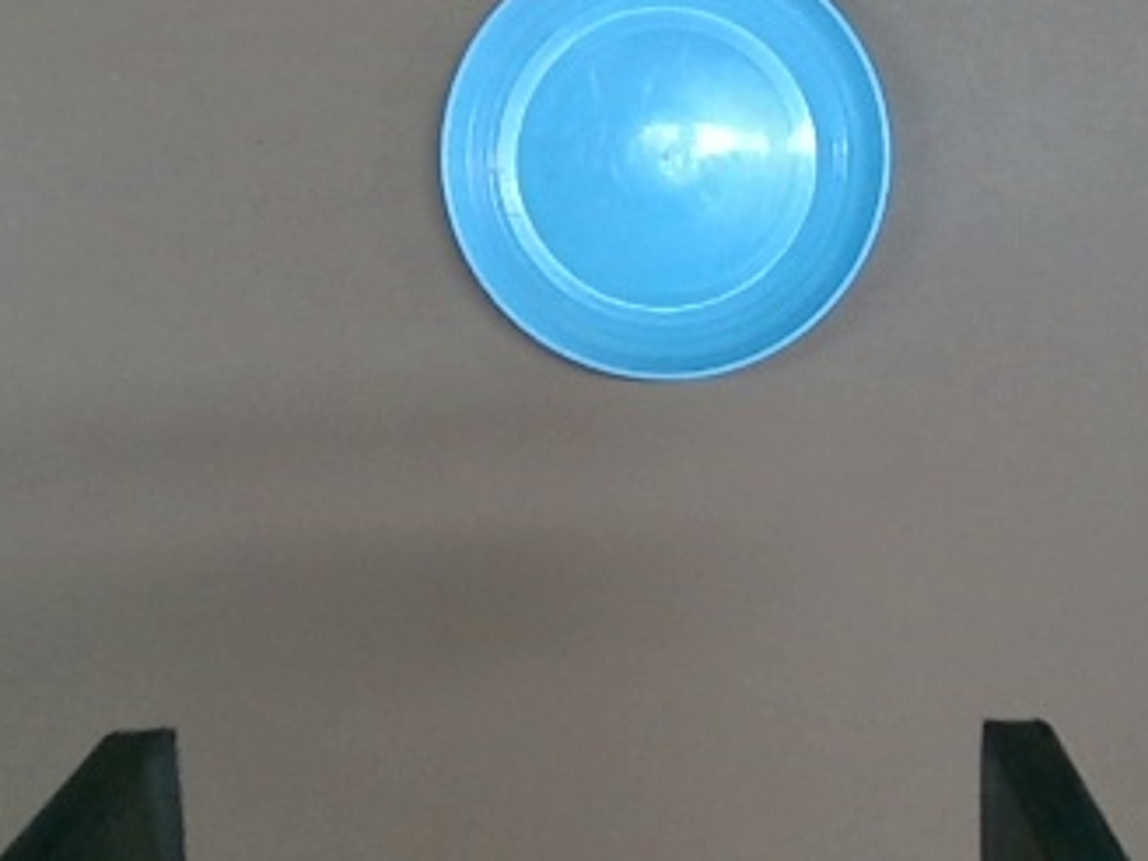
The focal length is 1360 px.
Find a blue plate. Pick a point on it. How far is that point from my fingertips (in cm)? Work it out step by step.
Where the fingertips would meet: at (580, 747), depth ≈ 16.4 cm
Blue plate: at (666, 117), depth ≈ 61.6 cm
Ahead = object depth - fingertip depth = 61.6 - 16.4 = 45.2 cm
Right of the fingertips ≈ 0.9 cm
Down from the fingertips ≈ -12.2 cm
Total distance = sqrt(ahead^2 + right^2 + down^2) = sqrt(45.2^2 + 0.9^2 + (-12.2)^2) = 46.8 cm
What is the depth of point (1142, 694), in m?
0.621
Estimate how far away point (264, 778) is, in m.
0.628
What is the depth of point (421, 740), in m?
0.626
